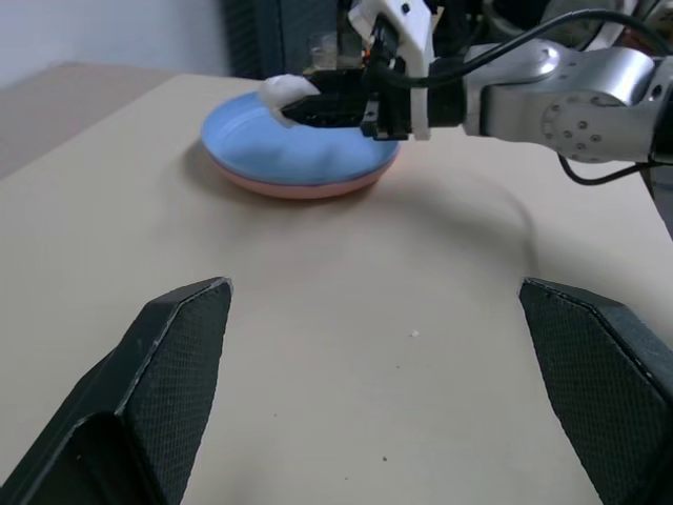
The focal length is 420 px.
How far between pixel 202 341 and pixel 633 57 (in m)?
0.307

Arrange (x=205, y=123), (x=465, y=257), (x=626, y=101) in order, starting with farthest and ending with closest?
(x=205, y=123)
(x=465, y=257)
(x=626, y=101)

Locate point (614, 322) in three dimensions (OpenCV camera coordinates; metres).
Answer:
(0.048, 0.012, 0.071)

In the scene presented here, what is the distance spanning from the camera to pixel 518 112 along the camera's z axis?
0.283 metres

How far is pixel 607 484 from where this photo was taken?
2.73 inches

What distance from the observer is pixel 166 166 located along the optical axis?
1.345 ft

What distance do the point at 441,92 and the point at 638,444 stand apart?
10.83 inches

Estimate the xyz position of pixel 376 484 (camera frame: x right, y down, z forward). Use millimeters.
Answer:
(19, 108, 193)

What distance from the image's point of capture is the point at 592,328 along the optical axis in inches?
2.88

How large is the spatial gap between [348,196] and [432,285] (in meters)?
0.124

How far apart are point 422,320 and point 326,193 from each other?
0.472ft

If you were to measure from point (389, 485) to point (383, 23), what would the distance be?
256 mm

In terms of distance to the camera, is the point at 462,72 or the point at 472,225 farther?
the point at 472,225

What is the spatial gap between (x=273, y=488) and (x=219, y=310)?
13.0 centimetres

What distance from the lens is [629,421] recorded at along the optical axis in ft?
0.211

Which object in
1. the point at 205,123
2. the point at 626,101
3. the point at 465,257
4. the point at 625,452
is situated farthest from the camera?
the point at 205,123

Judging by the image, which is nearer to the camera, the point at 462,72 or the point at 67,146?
the point at 462,72

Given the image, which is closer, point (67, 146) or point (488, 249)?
point (488, 249)

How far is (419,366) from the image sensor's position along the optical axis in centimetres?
24.3

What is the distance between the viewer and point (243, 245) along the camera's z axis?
0.322 meters

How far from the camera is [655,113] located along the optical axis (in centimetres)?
24.2

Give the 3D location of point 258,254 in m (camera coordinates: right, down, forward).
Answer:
(-0.059, -0.001, 0.315)

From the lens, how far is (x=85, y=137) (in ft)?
1.517
